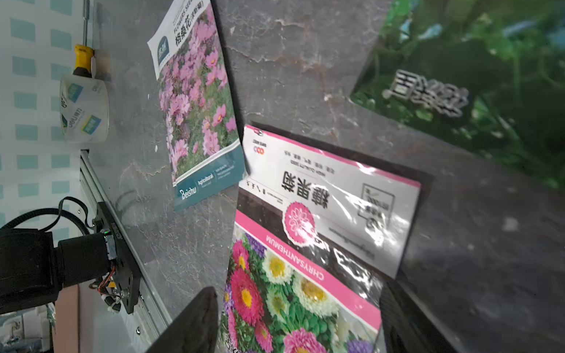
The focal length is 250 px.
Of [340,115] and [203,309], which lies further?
[340,115]

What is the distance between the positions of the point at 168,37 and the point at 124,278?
31.1 centimetres

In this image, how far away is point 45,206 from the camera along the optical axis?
0.597 metres

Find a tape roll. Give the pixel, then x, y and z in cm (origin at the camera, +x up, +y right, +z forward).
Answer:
[83, 110], at (9.7, -31.0, 39.9)

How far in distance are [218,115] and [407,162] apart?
0.466 feet

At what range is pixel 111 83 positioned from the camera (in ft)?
1.320

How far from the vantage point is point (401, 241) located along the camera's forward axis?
0.103 m

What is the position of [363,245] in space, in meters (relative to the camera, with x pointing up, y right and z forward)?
(-0.030, 0.039, 0.115)

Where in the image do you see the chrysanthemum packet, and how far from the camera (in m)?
(305, 258), 0.141 m

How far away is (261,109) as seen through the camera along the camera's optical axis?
0.159 m

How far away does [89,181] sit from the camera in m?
0.551

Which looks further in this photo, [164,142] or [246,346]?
[164,142]

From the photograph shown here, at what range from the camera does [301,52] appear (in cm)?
13.3

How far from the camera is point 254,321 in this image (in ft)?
0.583

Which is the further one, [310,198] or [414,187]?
[310,198]

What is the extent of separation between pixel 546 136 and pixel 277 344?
0.551 ft

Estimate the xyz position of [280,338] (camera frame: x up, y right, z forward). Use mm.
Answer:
(-96, 0, 160)

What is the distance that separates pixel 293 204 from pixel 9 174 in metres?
0.685

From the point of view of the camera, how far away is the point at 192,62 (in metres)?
0.212
